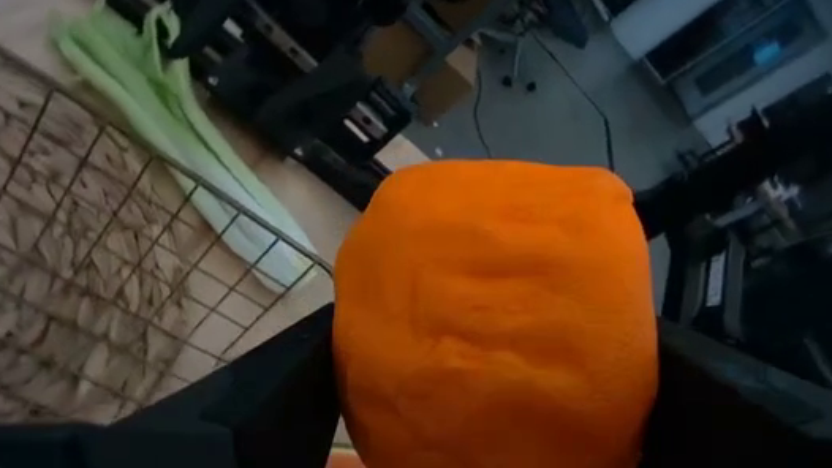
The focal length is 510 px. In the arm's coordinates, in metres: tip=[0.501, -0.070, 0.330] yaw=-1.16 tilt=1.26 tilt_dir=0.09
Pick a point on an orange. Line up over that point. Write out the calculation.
Orange: at (499, 337)
Where the gripper would land: (484, 327)
Offset right in the picture ≈ -0.014 m (as if seen from straight overhead; perspective puts the point's pixel right of the landing spot)
Offset up in the picture ≈ -0.017 m
Picture right, in the arm's axes = (cos(yaw), sin(yaw)) = (cos(-1.16), sin(-1.16)) = (0.399, -0.917)
Picture up, in the arm's axes = (-sin(yaw), cos(yaw)) = (0.917, 0.399)
Move = offset right × picture right + offset up × picture up = -0.014 × (0.399, -0.917) + (-0.017) × (0.917, 0.399) = (-0.021, 0.006) m
Target = tip + move = (0.501, -0.070) + (-0.021, 0.006) = (0.480, -0.064) m
Length of the move = √((-0.021)² + 0.006²) = 0.022 m
Lined up to begin with (within 0.02 m)? 0.022 ≥ 0.02, so no
